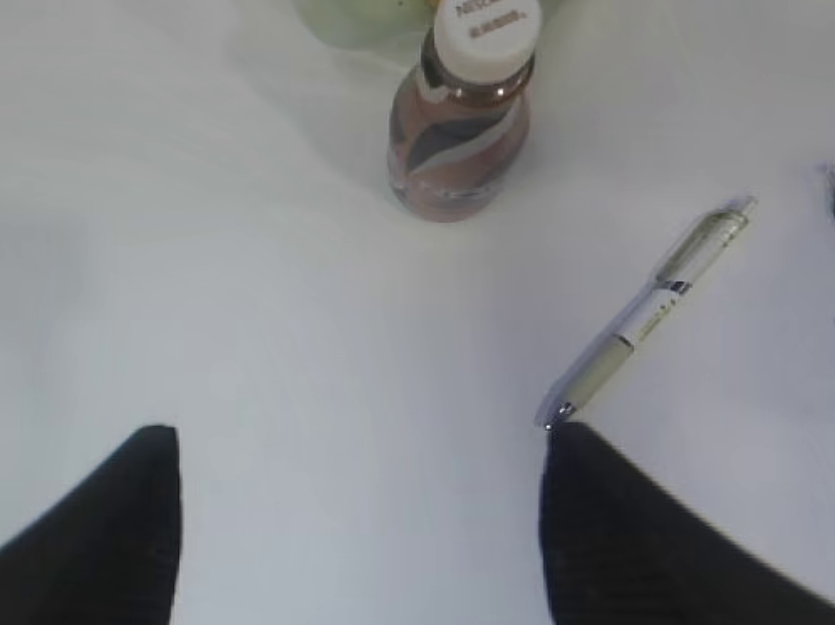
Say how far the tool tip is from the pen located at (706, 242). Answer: 320 mm.
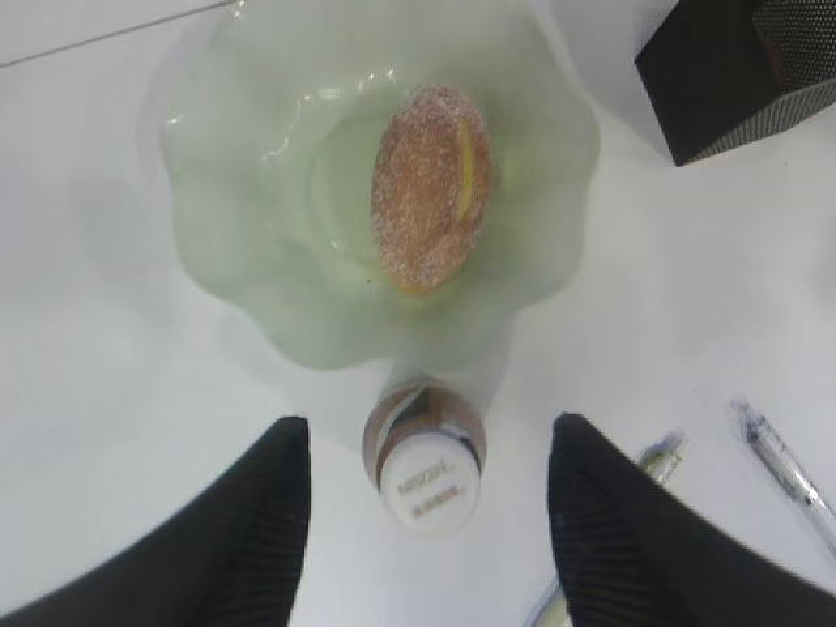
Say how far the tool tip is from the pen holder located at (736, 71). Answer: 263 mm.
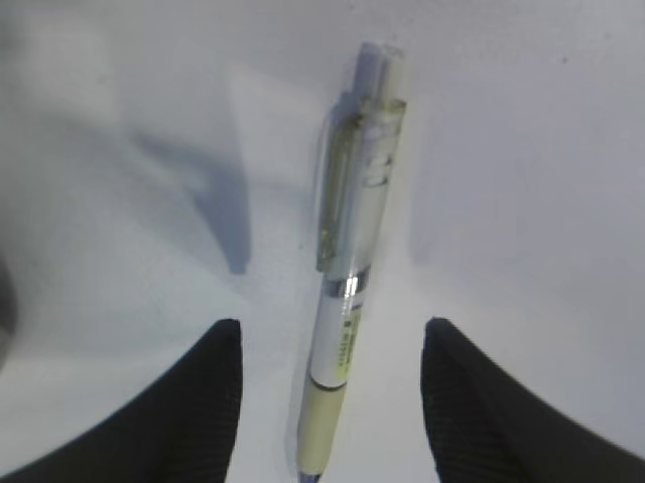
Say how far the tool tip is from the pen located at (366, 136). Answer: 53 mm.
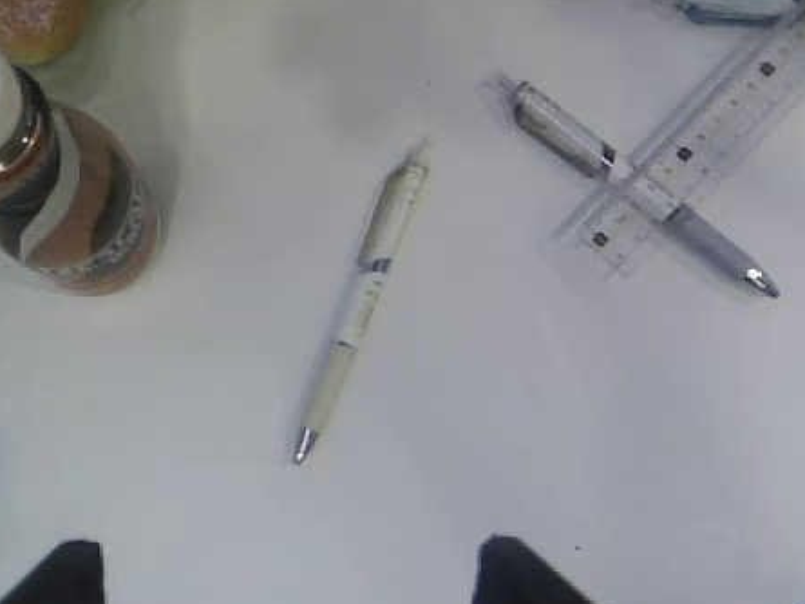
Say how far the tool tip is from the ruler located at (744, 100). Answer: 347 mm.
